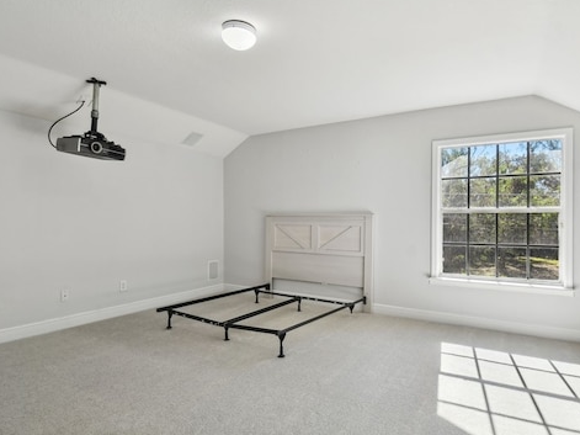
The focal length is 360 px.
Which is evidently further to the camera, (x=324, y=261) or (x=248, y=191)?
(x=248, y=191)

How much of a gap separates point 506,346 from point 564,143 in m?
2.10

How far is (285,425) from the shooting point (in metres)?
2.06

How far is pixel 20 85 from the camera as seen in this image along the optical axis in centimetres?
349

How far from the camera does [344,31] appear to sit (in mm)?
2497

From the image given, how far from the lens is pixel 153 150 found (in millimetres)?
5065

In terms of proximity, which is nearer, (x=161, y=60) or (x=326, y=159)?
(x=161, y=60)

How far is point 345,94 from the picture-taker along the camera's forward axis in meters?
3.76

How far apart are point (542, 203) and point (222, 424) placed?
362 centimetres

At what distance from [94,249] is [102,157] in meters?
1.26

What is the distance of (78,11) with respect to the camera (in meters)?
2.44

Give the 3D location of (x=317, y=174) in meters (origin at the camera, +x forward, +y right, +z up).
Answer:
(5.07, 0.40, 0.61)

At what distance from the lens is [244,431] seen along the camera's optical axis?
2018 mm

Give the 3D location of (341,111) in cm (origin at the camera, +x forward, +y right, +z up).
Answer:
(435, 64, 129)

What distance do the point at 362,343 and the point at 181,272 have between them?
121 inches

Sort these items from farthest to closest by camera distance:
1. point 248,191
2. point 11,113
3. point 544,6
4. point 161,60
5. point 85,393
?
point 248,191, point 11,113, point 161,60, point 85,393, point 544,6

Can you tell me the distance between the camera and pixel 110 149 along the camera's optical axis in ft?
12.3

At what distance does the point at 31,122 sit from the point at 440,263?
15.3 feet

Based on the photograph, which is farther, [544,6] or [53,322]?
[53,322]

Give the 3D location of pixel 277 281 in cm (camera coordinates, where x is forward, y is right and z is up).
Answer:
(546, -17, -97)

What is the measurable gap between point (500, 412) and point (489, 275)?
201 centimetres

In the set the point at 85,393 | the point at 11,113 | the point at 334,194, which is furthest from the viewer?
the point at 334,194

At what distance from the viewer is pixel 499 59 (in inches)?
110
